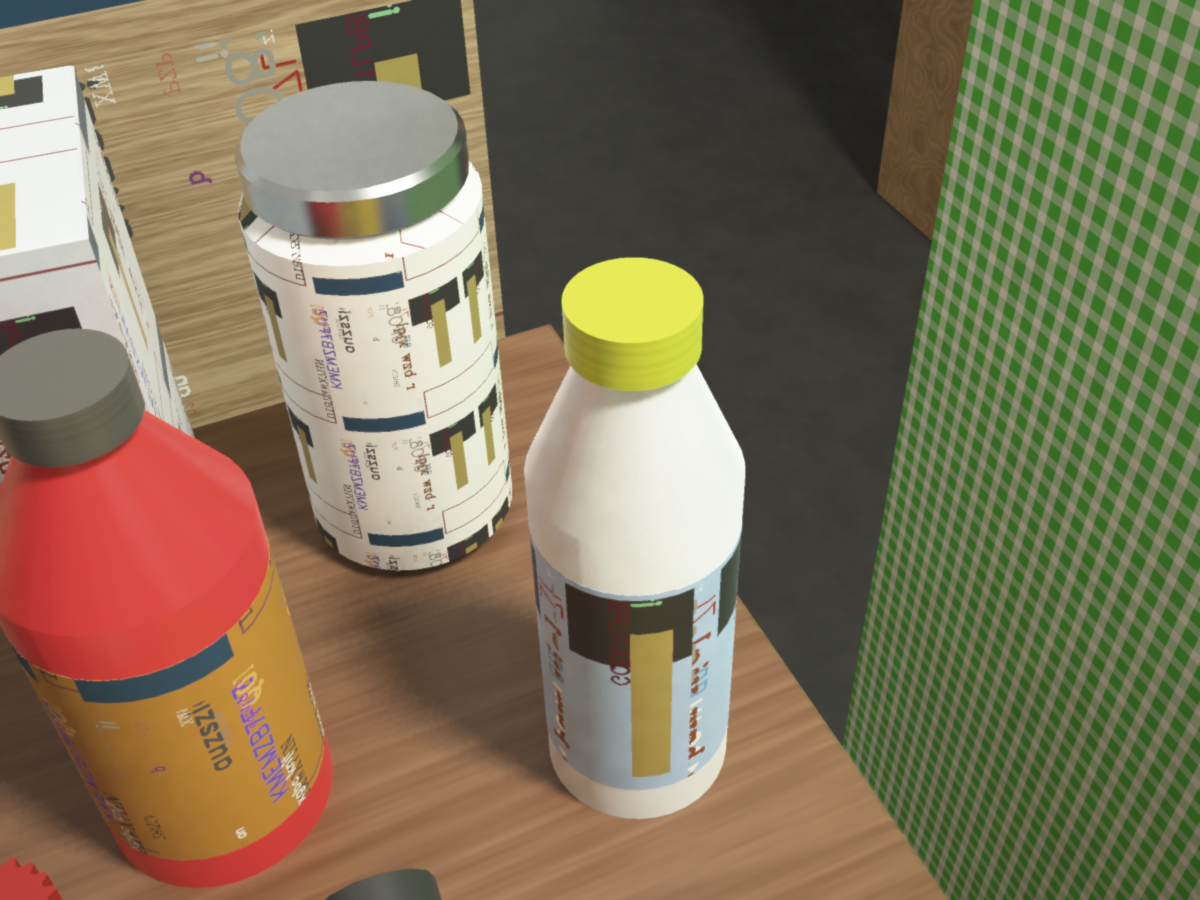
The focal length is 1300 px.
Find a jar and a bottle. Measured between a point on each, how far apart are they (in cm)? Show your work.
Jar: pixel (380, 317), depth ≈ 36.2 cm
Bottle: pixel (635, 545), depth ≈ 29.2 cm
Offset in the image plane ≈ 9.0 cm
Depth offset = 36.2 - 29.2 = 7.0 cm
Total distance = sqrt(offset in the image plane^2 + depth offset^2) = sqrt(9.0^2 + 7.0^2) = 11.4 cm
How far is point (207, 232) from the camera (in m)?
0.555
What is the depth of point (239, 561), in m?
0.299
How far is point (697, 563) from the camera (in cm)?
30.2
